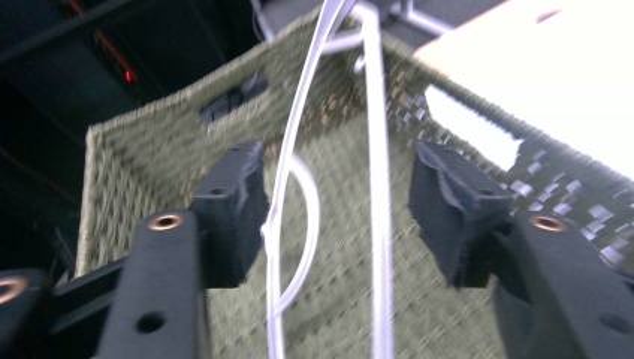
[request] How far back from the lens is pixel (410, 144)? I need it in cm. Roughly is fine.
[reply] 30
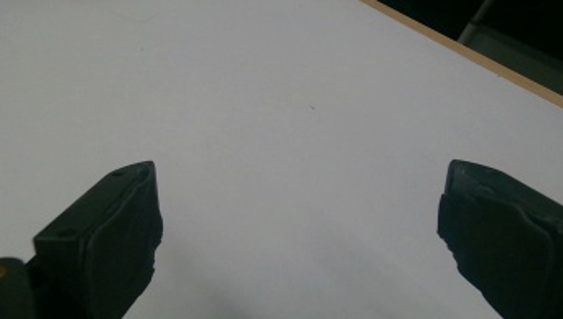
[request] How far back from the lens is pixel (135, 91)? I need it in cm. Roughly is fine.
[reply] 21
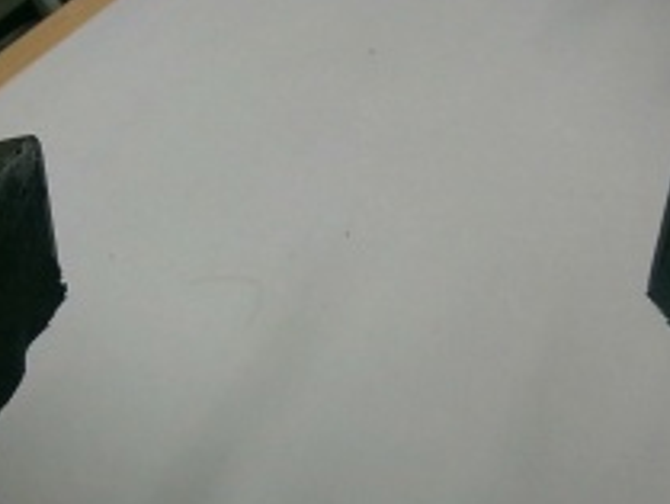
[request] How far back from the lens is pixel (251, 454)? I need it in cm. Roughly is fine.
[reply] 21
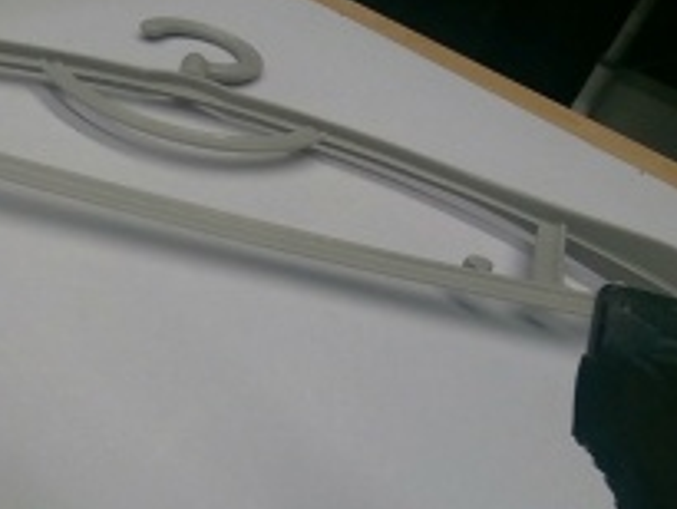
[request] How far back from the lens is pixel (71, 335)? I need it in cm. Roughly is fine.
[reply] 19
